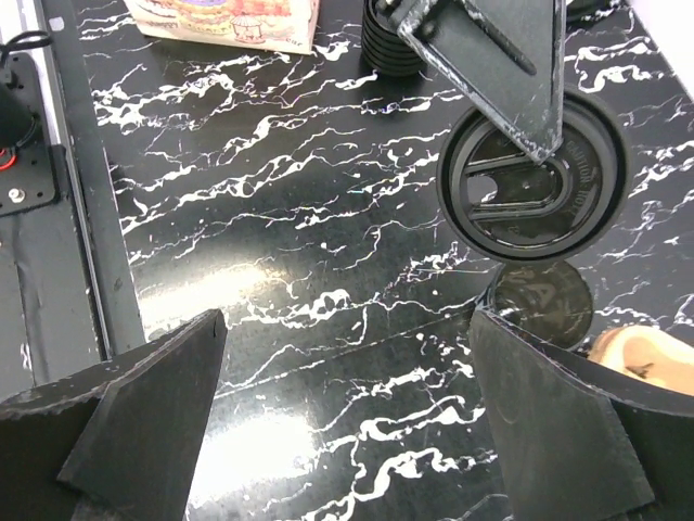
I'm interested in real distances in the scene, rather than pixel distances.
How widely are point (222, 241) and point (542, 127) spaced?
0.35 m

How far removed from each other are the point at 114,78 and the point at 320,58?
0.24 m

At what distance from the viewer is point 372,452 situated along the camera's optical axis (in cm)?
39.5

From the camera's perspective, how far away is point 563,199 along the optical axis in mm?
196

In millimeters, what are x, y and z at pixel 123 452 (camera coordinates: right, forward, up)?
(-45, 83, -37)

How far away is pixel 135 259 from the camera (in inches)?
17.17

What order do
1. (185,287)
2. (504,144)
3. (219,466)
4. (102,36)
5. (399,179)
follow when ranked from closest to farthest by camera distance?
(504,144) → (219,466) → (185,287) → (399,179) → (102,36)

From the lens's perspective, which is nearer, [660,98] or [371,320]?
[371,320]

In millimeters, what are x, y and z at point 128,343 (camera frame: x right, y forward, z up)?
(-222, 421, -78)

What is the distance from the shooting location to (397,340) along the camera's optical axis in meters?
0.43

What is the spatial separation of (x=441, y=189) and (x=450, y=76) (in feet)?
0.21

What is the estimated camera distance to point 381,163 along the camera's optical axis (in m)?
0.48

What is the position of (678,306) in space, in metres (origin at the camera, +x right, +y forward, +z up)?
(0.352, 0.452, -0.045)

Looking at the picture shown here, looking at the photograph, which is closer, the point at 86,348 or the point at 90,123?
the point at 86,348

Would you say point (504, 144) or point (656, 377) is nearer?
point (504, 144)

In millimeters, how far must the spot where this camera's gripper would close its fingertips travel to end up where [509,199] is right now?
113

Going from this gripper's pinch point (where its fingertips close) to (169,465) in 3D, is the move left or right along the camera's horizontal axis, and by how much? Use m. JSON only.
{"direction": "left", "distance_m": 0.043}

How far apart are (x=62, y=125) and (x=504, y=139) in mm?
497

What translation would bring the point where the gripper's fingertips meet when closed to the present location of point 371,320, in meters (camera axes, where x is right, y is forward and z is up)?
(0.022, 0.281, -0.037)

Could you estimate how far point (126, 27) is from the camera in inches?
20.40

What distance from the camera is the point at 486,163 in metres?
0.20

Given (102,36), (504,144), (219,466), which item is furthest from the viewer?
(102,36)

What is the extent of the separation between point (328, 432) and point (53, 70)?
0.52 metres

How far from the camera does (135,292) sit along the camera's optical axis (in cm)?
42.7

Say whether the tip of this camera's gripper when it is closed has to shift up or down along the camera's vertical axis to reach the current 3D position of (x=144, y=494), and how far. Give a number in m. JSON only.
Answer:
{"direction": "down", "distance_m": 0.031}

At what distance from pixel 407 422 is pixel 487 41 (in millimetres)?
336

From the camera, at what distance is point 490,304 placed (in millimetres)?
441
